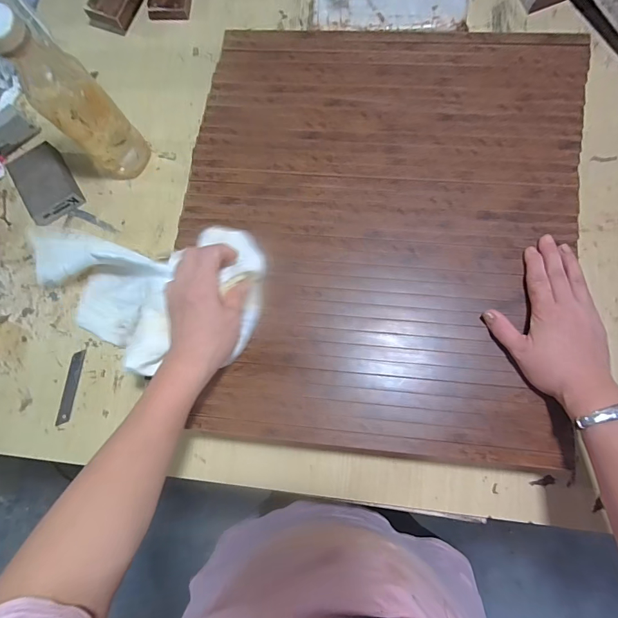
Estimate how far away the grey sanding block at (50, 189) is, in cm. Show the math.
Endpoints: (27, 150), (62, 216)
Actual size ≈ 10.8 cm
Size in pixels = sqrt((62 - 27)^2 + (216 - 150)^2) = 75 px
Focal length ≈ 360 px
Depth = focal length * actual size / size in pixels = 360 * 10.8 / 75 = 51.8 cm
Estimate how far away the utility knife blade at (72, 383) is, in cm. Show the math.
Endpoints: (80, 350), (61, 426)
Actual size ≈ 10.6 cm
Size in pixels = sqrt((80 - 61)^2 + (426 - 350)^2) = 78 px
Depth = focal length * actual size / size in pixels = 360 * 10.6 / 78 = 48.9 cm
